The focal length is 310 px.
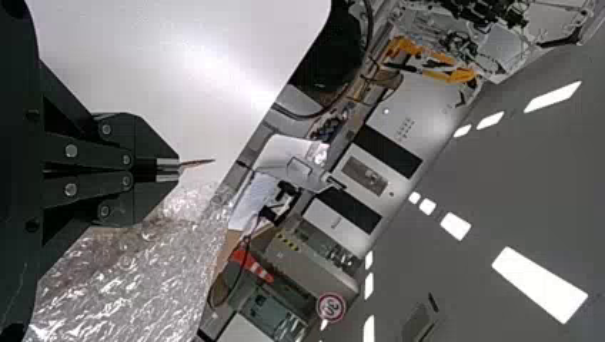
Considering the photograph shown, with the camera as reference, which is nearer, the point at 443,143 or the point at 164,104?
the point at 164,104

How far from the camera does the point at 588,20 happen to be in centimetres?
217.8

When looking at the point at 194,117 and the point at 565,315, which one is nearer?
the point at 194,117

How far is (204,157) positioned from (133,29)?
0.772ft

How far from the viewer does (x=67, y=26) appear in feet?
0.766

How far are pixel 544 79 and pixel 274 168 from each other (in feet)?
20.567

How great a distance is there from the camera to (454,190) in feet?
20.673

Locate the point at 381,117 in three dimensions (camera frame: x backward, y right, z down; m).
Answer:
(-9.907, 2.527, -1.683)

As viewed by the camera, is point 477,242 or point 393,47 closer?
point 477,242

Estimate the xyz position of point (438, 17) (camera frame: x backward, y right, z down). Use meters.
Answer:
(-4.149, 1.839, -2.066)

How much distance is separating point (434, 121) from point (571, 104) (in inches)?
223.53

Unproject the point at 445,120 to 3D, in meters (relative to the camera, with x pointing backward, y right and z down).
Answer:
(-9.550, 4.438, -1.540)

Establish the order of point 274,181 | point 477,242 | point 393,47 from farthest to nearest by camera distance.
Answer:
1. point 393,47
2. point 477,242
3. point 274,181

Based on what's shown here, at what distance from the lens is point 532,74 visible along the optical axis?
20.153 feet

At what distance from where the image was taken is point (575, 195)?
283.1cm

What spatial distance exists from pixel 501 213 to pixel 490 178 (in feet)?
4.021

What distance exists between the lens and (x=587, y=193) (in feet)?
8.952

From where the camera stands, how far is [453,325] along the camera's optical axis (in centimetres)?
327.7

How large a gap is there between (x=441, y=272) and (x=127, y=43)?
487.1cm

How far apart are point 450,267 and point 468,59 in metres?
2.713

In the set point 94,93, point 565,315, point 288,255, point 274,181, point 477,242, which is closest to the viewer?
point 94,93

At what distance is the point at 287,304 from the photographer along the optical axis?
12082 mm

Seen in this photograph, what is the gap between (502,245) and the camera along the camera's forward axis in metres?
3.400
